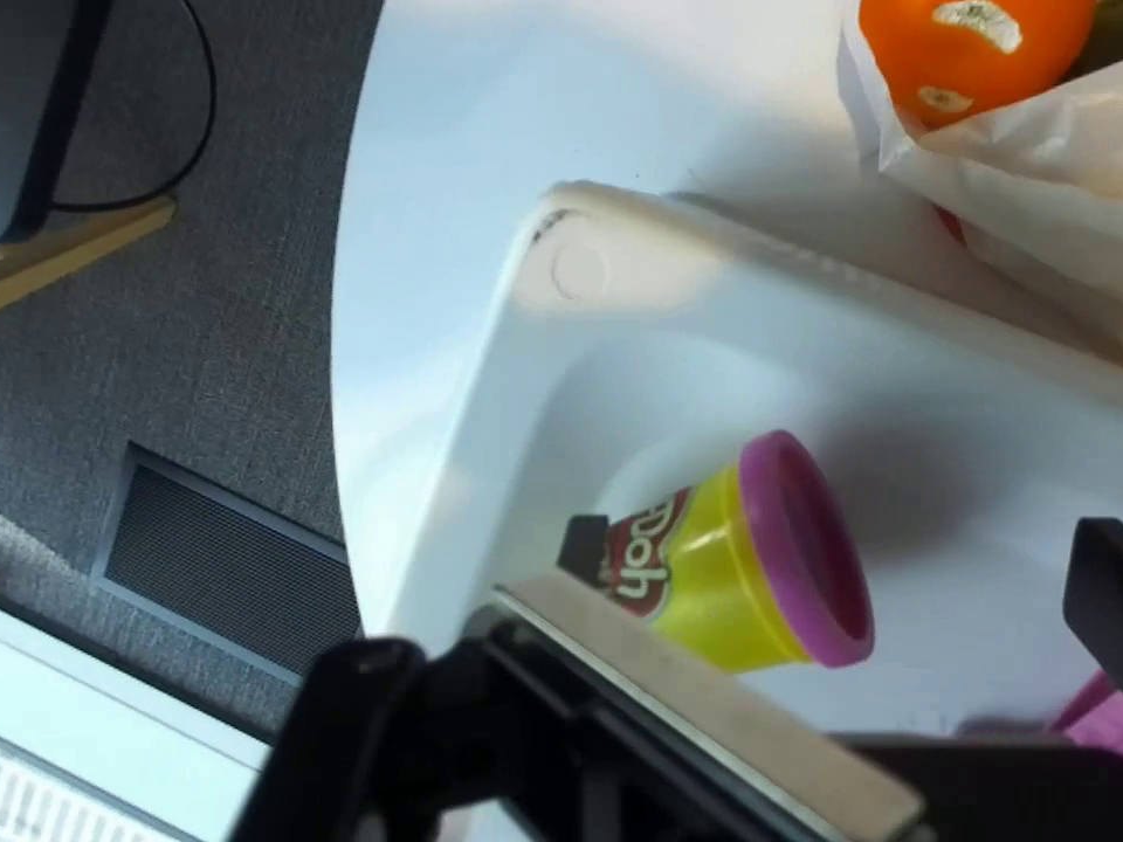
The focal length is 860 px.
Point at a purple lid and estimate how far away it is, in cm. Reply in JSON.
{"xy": [797, 550], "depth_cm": 16.0}
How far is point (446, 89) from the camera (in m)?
0.354
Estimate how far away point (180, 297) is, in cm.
120.4
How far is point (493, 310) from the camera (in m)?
0.198
